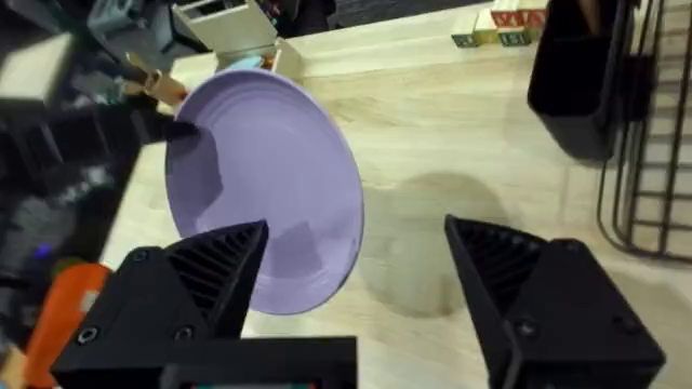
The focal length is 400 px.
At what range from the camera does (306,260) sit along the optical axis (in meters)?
0.289

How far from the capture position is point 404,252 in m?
0.475

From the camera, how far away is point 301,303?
10.91 inches

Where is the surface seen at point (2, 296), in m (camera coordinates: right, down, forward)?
(-2.993, 0.928, 3.395)

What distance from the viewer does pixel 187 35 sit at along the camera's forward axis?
1.497 meters

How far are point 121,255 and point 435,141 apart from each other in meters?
0.710

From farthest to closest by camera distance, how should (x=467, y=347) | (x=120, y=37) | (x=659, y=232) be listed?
(x=120, y=37) > (x=467, y=347) > (x=659, y=232)

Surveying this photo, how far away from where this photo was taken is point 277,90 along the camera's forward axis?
10.31 inches

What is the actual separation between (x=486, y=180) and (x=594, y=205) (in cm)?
10.9

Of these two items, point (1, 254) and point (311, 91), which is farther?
point (1, 254)

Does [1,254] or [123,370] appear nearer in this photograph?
[123,370]

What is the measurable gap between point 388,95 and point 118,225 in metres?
0.686

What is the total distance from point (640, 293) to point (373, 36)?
1.585 feet

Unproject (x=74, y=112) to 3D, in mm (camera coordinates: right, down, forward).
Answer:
(-170, -47, 242)

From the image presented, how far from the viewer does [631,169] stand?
37.3 cm

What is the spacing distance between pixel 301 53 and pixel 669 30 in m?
0.521

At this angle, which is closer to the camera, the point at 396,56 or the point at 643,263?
the point at 643,263

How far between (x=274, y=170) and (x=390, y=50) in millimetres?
376

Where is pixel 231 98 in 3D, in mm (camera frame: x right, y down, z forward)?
(-84, -64, 281)

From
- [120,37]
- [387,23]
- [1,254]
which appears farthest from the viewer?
[120,37]

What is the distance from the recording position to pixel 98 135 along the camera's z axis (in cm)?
24.5

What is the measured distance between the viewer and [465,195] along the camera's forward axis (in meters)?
0.456

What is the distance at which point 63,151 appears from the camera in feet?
0.806
